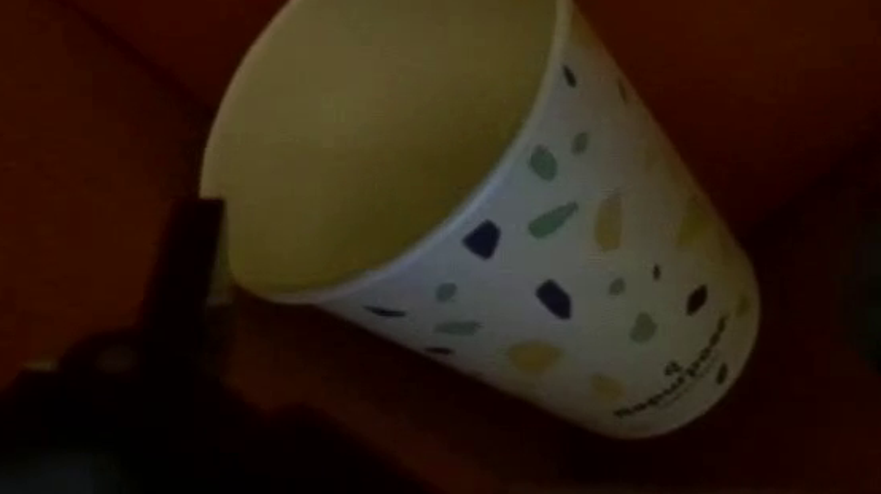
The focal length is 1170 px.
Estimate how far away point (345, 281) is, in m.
0.207
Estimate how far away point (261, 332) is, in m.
0.231
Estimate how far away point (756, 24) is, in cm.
28.6
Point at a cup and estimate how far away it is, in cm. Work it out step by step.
Pixel: (625, 245)
Edges: (315, 309), (645, 108)
Span in the image = sqrt((645 - 315)^2 + (309 - 108)^2) = 386 px
Physical span: about 7.5 cm
Distance = focal length * physical span / span in the image = 1170 * 7.5 / 386 = 22.7 cm
